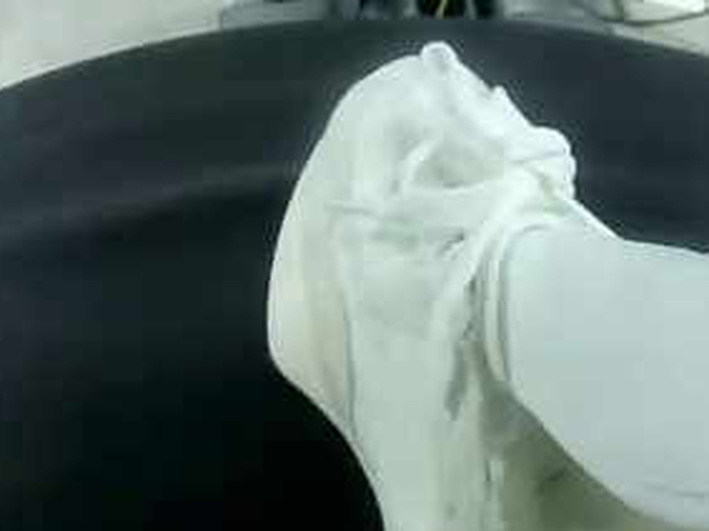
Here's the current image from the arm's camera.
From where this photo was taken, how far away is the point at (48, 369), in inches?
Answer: 8.6
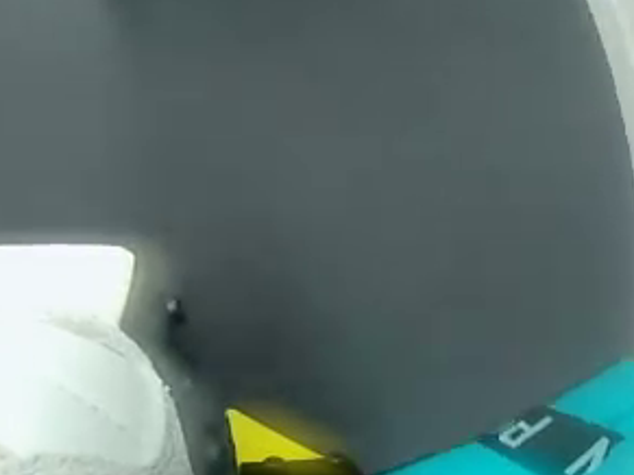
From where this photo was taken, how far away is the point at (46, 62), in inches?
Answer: 6.6
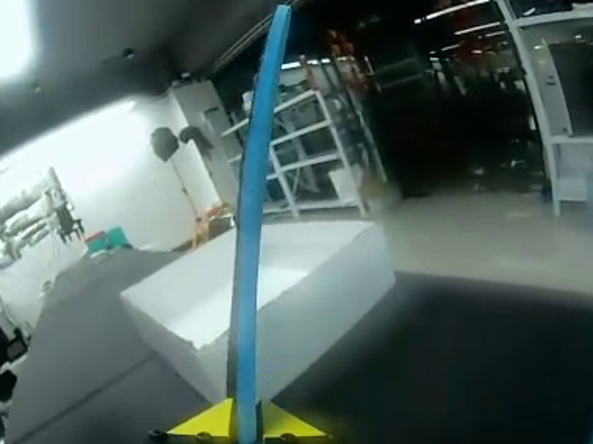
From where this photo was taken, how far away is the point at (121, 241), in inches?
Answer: 102.6
